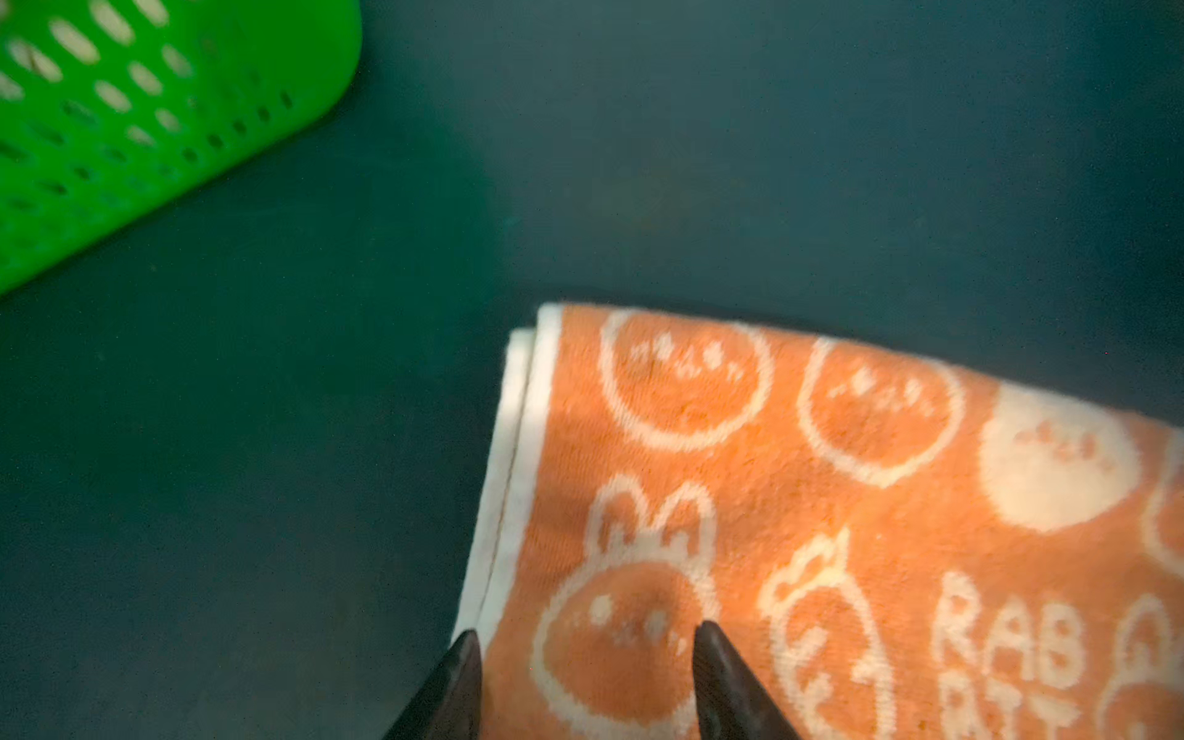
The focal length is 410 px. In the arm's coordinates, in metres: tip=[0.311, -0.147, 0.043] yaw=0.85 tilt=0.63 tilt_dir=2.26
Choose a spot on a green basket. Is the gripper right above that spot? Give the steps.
Green basket: at (128, 129)
Going straight down, the gripper lands at: (581, 628)
Error right in the image ~ -0.104 m
Error up in the image ~ 0.108 m
Image right, in the arm's axes = (cos(yaw), sin(yaw)) = (cos(0.85), sin(0.85)) = (0.660, 0.751)
Image up, in the arm's axes = (-sin(yaw), cos(yaw)) = (-0.751, 0.660)
Move = error right * image right + error up * image up = -0.104 * (0.660, 0.751) + 0.108 * (-0.751, 0.660) = (-0.150, -0.007) m
New position = tip + move = (0.311, -0.147) + (-0.150, -0.007) = (0.161, -0.154) m
Distance to move = sqrt((-0.150)**2 + (-0.007)**2) = 0.150 m
Lined up (within 0.02 m)? 0.150 >= 0.02, so no
